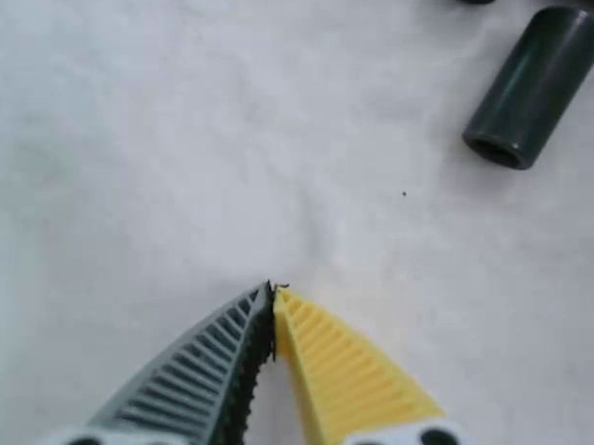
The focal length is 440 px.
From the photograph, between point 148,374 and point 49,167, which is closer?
point 148,374

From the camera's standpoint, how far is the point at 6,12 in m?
0.15

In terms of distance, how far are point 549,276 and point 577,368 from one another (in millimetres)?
28

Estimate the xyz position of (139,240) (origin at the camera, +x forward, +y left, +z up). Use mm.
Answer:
(148, 53, -6)

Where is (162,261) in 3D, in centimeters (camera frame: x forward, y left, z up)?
(14.7, 4.5, -1.3)

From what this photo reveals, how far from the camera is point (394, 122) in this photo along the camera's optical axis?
0.14 m

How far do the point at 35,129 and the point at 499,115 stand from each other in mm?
153

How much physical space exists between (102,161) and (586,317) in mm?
163

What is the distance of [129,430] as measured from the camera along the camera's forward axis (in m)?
0.08

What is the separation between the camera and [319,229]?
14.0cm

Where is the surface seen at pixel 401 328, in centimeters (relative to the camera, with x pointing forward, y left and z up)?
(13.7, -3.3, -3.3)

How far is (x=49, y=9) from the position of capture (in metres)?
0.15

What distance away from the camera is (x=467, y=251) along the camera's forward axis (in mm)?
136

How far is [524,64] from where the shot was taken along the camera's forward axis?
0.12m

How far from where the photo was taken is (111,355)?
0.482 feet

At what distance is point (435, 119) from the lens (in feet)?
0.46

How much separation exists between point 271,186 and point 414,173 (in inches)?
1.82

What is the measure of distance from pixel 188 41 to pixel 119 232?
6.9cm

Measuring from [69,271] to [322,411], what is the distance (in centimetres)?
10.6

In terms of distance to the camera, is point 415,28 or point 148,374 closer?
point 148,374
